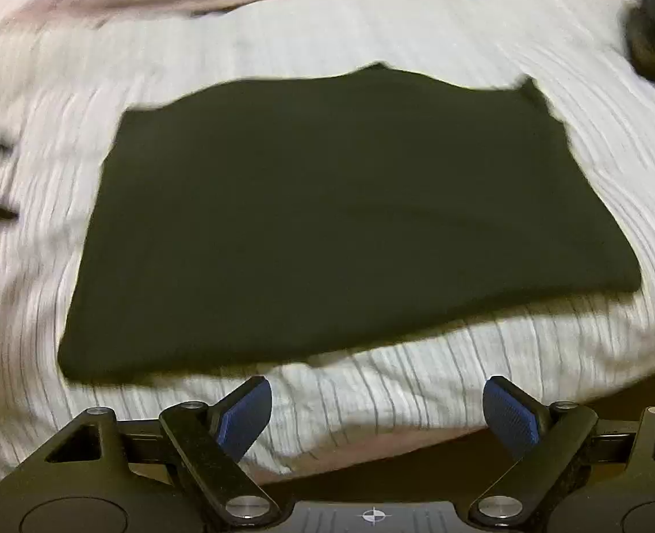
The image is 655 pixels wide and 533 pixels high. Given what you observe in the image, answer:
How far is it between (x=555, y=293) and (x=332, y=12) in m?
0.48

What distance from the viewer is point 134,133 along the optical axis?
0.40 m

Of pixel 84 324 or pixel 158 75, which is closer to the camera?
pixel 84 324

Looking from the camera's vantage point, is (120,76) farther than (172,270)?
Yes

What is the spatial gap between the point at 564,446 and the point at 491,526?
1.09 inches

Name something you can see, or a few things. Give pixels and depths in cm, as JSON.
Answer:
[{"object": "dark garment", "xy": [340, 221], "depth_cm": 35.6}]

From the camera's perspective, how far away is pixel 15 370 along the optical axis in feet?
0.93

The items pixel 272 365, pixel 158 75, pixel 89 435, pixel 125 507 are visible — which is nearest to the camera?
pixel 125 507

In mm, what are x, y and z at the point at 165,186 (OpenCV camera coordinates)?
(-146, -72, 369)

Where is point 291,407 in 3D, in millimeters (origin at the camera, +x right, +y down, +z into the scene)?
(-25, 95, 284)

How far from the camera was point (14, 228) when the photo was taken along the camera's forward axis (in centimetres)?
35.8

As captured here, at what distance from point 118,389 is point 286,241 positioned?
0.568ft

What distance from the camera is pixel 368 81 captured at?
45.7 centimetres

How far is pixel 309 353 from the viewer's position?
0.30 m

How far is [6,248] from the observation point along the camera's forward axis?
13.70 inches

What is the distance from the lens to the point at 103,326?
0.976 ft

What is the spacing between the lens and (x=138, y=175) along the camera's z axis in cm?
37.5

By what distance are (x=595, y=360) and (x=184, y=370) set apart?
12.57 inches
